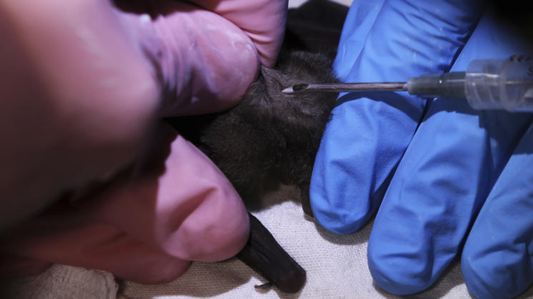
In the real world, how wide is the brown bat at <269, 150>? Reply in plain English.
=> A gripper closing on the brown bat at <269, 150> needs an opening of about 3.4 centimetres.
